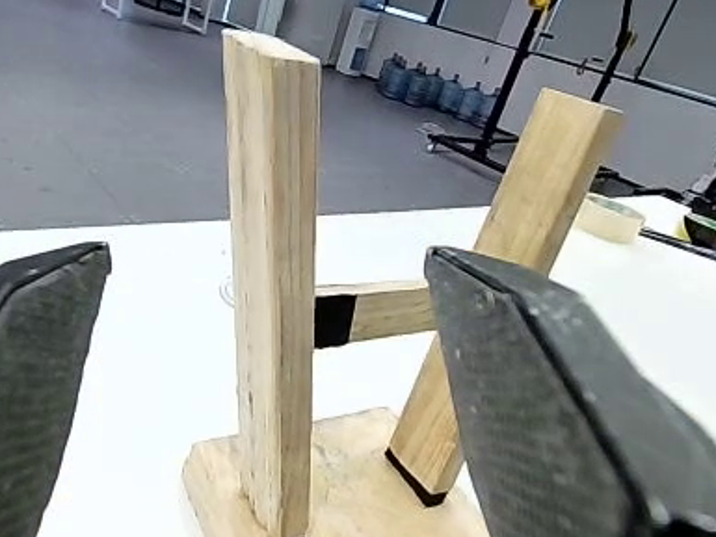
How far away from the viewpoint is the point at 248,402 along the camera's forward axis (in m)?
0.24

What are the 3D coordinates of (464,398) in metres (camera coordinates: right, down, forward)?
(0.015, 0.019, 0.088)

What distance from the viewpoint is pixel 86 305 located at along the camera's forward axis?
0.09 metres

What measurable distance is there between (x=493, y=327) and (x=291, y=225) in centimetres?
11.5

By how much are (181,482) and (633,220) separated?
0.90 meters

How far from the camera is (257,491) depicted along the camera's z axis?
256mm

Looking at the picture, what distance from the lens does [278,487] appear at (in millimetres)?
241

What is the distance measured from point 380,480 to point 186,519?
102 millimetres

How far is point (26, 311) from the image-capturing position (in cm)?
6.8

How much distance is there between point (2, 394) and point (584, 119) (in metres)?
0.22

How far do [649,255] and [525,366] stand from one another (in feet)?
3.33

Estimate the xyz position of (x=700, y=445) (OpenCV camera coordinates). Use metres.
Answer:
(0.033, 0.017, 0.061)

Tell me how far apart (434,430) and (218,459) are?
0.362 feet

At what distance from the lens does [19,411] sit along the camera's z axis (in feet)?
0.22

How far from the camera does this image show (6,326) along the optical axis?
2.53 inches

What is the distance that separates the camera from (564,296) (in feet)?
0.24

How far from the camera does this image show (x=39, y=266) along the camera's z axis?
74 mm

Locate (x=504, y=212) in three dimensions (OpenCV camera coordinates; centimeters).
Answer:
(6.4, -2.5, 25.9)
